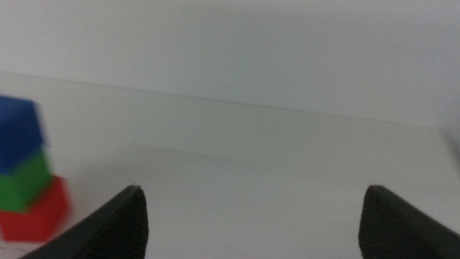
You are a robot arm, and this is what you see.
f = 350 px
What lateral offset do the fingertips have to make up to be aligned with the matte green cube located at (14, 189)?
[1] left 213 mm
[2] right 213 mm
[1]

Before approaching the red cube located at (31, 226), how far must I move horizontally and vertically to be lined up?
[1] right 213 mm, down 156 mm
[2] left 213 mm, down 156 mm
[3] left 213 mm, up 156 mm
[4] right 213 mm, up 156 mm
[2]

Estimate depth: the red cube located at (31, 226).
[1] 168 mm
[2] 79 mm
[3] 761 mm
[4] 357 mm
[4]

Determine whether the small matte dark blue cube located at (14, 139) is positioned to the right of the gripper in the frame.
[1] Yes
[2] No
[2]

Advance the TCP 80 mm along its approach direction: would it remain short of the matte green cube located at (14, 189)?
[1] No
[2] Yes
[2]

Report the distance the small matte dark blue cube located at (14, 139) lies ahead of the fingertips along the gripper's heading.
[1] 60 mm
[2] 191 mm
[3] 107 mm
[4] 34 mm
[2]

